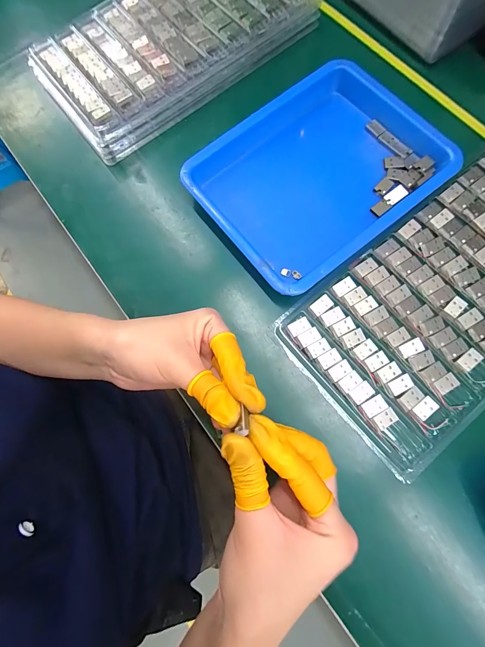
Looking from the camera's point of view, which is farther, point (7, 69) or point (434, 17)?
point (7, 69)

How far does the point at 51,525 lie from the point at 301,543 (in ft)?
0.56

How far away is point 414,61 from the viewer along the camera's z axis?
34.5cm

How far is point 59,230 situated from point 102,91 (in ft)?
3.10

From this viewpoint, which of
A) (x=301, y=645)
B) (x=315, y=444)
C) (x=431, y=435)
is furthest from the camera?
(x=301, y=645)

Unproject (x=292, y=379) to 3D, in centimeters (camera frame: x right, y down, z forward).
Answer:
(4.4, 4.9, 27.0)

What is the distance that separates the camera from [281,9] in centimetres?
33.9

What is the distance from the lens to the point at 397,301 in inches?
10.69

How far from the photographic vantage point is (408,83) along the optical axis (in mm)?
348

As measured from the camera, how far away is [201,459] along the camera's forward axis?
43.3cm

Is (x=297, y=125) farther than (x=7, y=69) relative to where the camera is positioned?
No

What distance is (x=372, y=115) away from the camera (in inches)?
12.57

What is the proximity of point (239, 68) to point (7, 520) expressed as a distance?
45.3cm

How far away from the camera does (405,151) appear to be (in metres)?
0.30

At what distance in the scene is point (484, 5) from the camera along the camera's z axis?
304mm

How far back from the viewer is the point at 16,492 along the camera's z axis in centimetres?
20.5

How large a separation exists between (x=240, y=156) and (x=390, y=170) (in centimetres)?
15.0

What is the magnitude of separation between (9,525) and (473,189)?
0.45m

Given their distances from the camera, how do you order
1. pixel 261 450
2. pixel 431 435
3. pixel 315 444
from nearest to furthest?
pixel 261 450
pixel 315 444
pixel 431 435

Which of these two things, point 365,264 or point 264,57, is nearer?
point 365,264

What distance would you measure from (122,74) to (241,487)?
1.340 feet

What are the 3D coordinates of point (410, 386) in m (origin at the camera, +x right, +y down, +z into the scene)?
(0.137, 0.051, 0.252)

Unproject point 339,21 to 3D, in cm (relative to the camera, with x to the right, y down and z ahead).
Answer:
(11.1, -34.6, 35.4)
